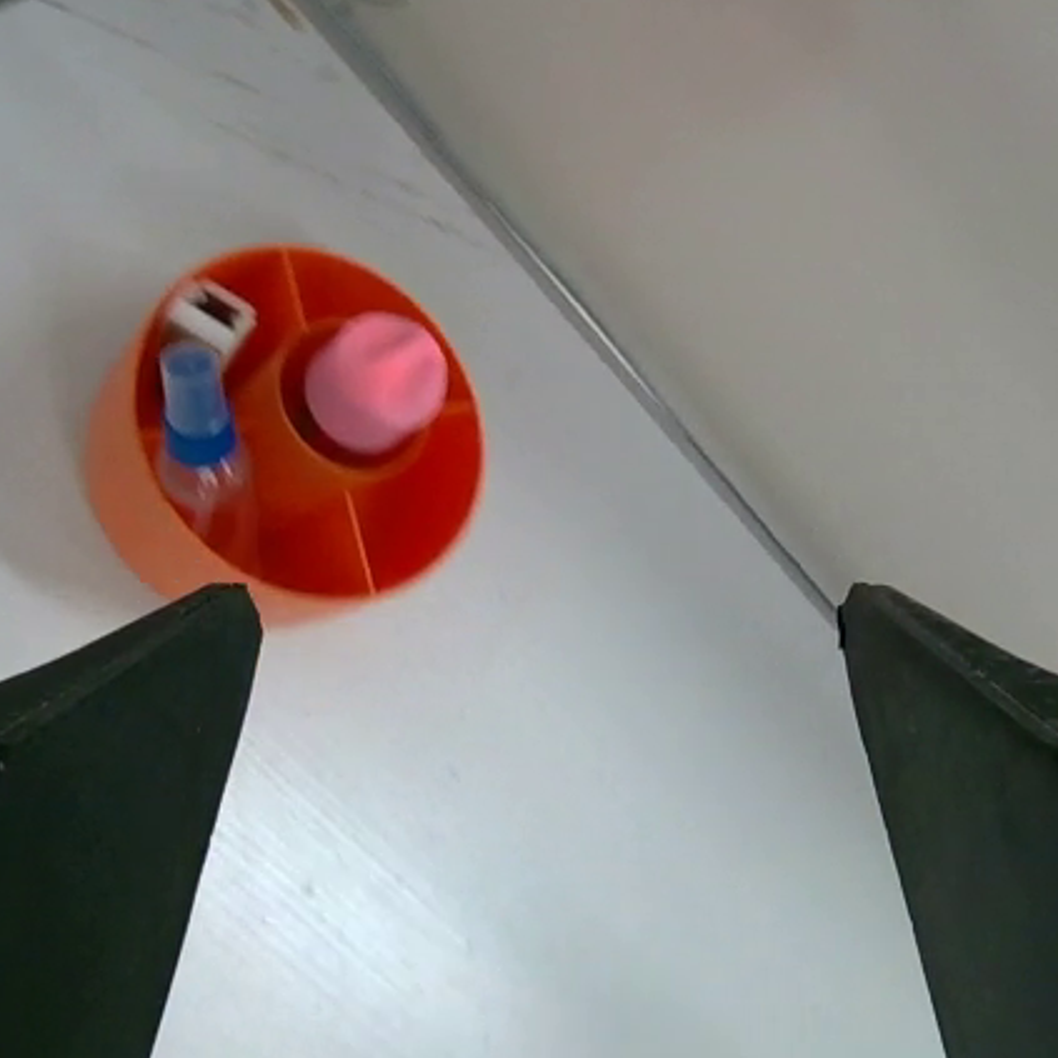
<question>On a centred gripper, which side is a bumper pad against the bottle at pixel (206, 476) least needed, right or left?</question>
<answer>right</answer>
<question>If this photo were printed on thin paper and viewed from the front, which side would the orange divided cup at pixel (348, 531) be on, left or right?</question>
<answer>left</answer>
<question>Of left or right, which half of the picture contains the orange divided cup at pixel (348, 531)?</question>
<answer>left</answer>
